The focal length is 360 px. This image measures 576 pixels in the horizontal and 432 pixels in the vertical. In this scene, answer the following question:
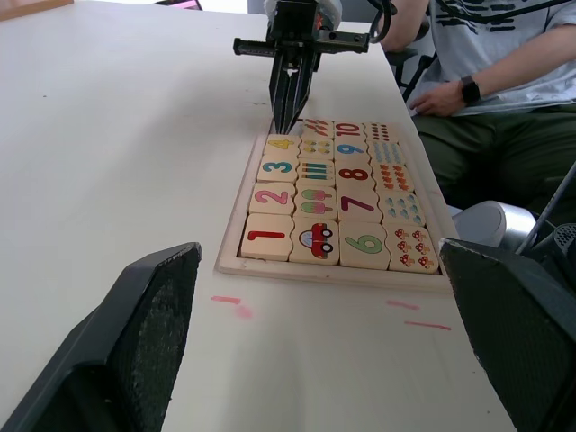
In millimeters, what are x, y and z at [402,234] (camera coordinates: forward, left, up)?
(217, -70, -12)

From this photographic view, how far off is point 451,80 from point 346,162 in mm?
845

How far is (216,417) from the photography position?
0.136m

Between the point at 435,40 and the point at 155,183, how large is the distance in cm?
97.6

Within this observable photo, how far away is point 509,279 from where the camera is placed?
0.072 metres

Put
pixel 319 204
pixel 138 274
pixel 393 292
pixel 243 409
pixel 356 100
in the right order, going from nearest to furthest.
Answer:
pixel 138 274 < pixel 243 409 < pixel 393 292 < pixel 319 204 < pixel 356 100

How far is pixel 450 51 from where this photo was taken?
3.091 ft

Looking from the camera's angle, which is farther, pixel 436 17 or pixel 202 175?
pixel 436 17

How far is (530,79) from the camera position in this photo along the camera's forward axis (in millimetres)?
846

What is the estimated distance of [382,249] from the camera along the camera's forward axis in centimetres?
20.6

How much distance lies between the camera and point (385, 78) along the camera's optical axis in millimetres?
453

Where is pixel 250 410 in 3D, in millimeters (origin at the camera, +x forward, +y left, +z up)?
(139, 15, -77)

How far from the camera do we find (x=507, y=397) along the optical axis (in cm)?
7.3

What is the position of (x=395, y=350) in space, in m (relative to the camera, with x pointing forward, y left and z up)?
(0.162, -0.049, -0.062)

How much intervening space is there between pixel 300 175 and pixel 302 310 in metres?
0.115

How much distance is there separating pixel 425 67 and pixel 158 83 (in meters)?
0.891

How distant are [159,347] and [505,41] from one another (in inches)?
43.32

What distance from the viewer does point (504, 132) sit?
0.832 meters

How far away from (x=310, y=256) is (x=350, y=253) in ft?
0.076

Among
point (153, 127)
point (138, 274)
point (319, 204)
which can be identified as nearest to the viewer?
point (138, 274)

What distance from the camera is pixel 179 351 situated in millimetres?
83

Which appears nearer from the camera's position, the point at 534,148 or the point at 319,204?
the point at 319,204

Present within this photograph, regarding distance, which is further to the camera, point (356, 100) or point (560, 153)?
point (560, 153)
